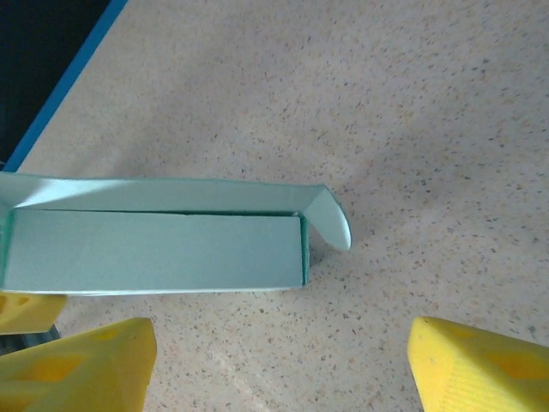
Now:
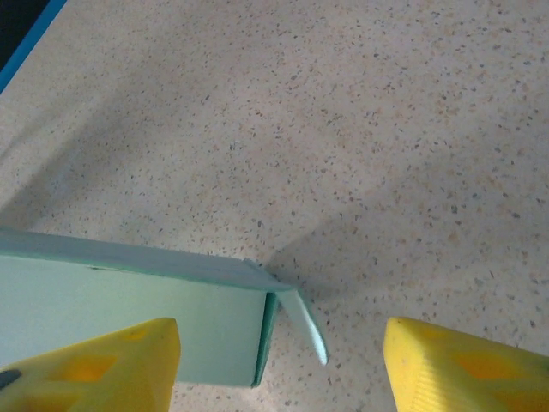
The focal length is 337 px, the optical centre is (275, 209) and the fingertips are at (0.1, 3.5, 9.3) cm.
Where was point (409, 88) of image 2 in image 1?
[375, 103]
